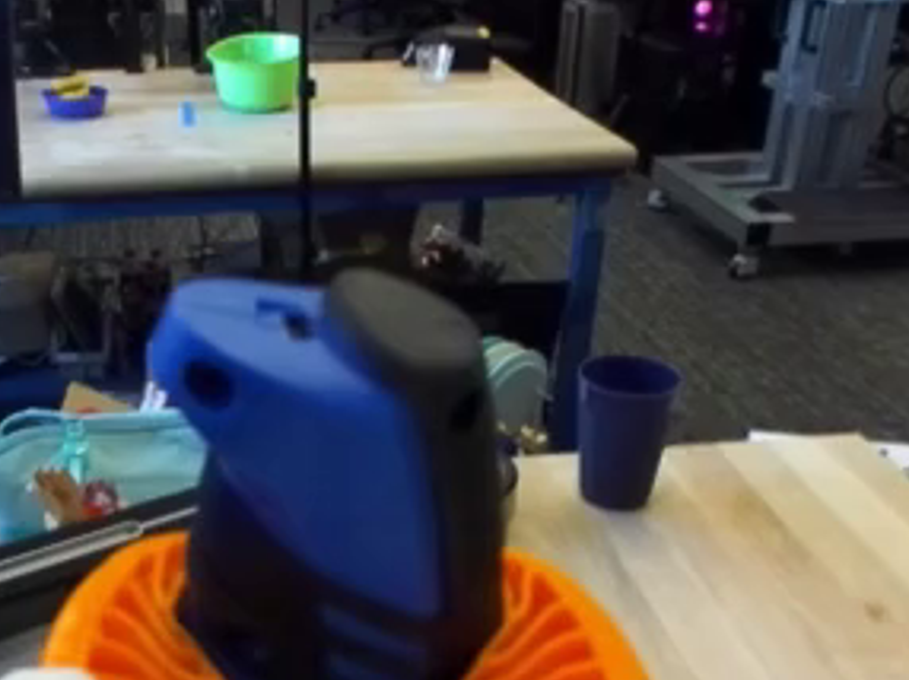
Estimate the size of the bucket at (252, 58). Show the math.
Physical span ≈ 17.5 cm
Edge pixels: (214, 73), (297, 73)
Apparent span = 297 − 214 = 83 px
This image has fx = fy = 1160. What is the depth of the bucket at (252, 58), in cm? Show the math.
Depth = focal length × physical span / apparent span = 1160 × 17.5 / 83 = 244.6 cm
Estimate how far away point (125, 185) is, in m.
2.127
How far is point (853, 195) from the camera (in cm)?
415.3
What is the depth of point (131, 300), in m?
2.946
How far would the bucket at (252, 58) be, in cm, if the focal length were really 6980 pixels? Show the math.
Depth = focal length × physical span / apparent span = 6980 × 17.5 / 83 = 1471.7 cm
